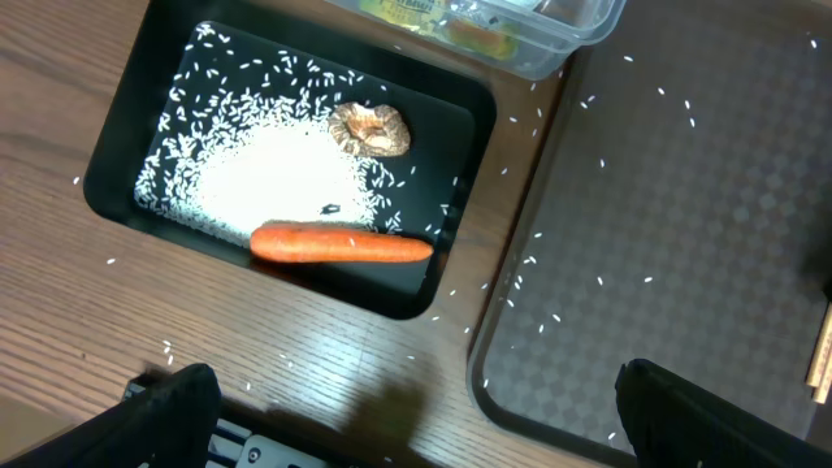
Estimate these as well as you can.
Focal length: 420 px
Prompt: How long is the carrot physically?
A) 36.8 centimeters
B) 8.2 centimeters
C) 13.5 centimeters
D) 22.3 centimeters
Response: C)

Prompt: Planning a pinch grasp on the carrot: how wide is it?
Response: 2.5 centimeters

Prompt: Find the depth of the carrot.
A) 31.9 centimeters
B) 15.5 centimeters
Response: A)

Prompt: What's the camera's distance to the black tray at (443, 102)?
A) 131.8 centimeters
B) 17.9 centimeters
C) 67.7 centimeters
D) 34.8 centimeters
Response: D)

